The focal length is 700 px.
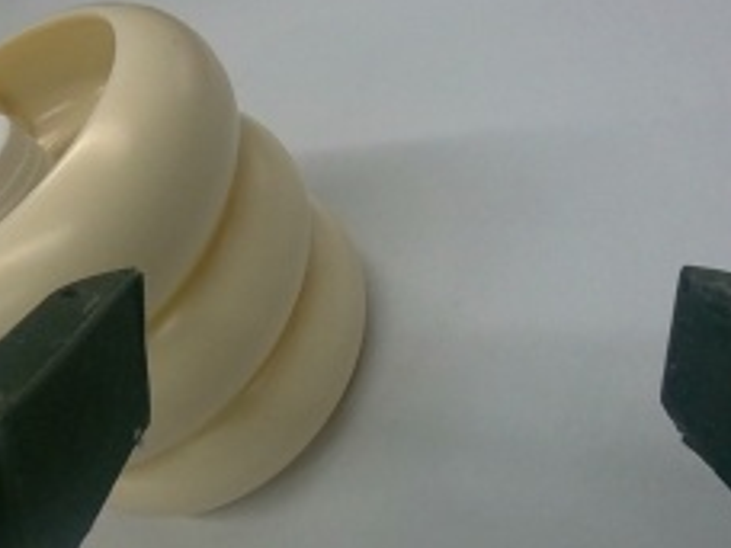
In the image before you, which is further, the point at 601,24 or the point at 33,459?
the point at 601,24

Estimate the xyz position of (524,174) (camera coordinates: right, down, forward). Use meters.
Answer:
(0.046, -0.029, 0.206)

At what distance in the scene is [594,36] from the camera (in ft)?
0.737

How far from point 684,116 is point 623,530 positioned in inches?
4.44

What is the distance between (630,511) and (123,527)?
0.443ft

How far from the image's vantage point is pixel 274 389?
16.2 cm

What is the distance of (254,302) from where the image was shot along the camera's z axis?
0.147 metres

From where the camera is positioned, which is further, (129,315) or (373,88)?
(373,88)

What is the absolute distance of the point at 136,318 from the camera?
9.1 centimetres

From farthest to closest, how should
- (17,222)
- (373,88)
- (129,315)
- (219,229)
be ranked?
(373,88), (219,229), (17,222), (129,315)

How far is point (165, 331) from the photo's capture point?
13.6cm

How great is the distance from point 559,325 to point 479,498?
0.153 ft

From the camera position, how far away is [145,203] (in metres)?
0.123

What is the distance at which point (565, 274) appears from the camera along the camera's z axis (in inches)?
7.16

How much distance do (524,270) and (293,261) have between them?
0.216 ft

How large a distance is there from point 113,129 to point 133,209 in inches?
0.60

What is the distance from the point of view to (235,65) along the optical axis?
1.023 ft

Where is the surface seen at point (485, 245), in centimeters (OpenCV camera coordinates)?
(3.4, -0.8, 19.8)

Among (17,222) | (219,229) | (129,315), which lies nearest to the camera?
(129,315)

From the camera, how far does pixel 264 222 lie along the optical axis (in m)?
0.151

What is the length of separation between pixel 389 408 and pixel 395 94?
121 mm

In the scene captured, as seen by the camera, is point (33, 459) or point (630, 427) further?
point (630, 427)

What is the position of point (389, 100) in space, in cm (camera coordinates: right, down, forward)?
(0.8, -6.3, 25.1)
